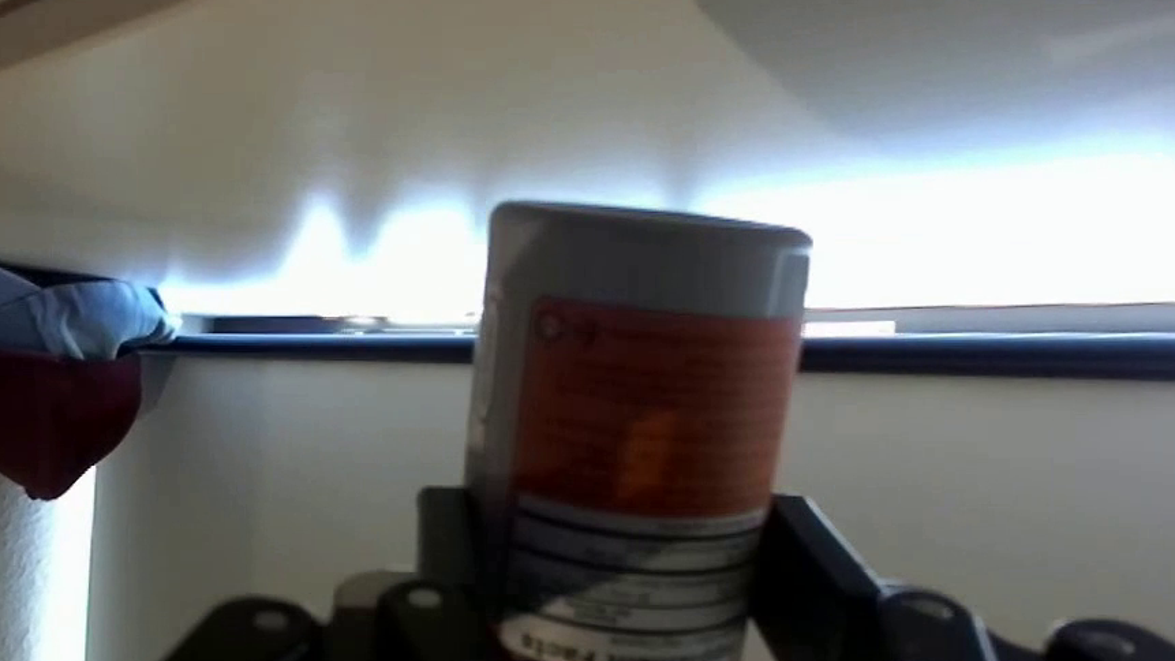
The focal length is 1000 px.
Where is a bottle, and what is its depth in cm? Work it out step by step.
Pixel: (647, 403)
Edge pixels: (465, 464), (771, 500)
Apparent span = sqrt((771 - 465)**2 + (500 - 464)**2) = 308 px
Real span ~ 4.7 cm
Distance from the camera = focal length * real span / apparent span = 1000 * 4.7 / 308 = 15.3 cm
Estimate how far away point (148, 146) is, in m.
0.348
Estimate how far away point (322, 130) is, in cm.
31.2
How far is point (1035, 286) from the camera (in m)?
0.459
